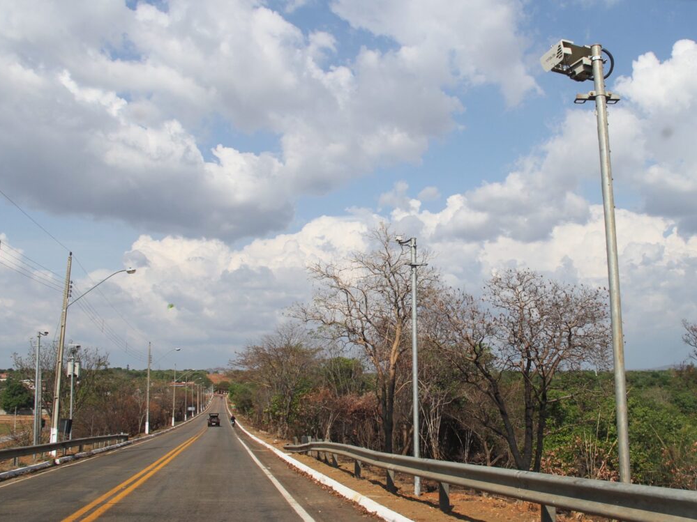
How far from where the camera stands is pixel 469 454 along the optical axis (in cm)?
4424

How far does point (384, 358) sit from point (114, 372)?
160 feet

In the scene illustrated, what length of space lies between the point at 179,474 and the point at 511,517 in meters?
11.7

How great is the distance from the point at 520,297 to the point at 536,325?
1.18 meters

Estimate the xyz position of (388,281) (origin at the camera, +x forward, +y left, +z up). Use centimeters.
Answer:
(2883, -188, -98)

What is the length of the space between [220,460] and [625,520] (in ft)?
69.4

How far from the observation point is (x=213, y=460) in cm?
2451

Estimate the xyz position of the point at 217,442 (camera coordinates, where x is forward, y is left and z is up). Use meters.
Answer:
(42.97, 9.10, -12.60)

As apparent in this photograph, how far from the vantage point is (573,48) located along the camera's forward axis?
790cm

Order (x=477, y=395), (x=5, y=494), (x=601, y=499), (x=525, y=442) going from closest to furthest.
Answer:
(x=601, y=499)
(x=5, y=494)
(x=525, y=442)
(x=477, y=395)

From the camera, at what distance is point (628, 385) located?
108 ft

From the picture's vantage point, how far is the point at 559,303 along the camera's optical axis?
74.6 ft

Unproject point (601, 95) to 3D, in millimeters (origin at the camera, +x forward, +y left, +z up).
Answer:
(7748, -3162, 2062)

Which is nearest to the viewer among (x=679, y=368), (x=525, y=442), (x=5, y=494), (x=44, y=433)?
(x=5, y=494)

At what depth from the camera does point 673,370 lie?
32764 millimetres

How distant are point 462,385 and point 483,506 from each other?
75.9 feet

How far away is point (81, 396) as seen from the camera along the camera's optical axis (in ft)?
184

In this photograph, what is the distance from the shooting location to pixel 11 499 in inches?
489

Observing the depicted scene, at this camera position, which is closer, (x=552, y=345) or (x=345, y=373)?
(x=552, y=345)

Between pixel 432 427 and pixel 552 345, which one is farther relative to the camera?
pixel 432 427

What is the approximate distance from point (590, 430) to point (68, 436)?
28.4 meters

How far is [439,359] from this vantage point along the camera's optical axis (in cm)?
2654

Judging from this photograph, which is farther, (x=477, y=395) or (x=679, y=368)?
(x=477, y=395)
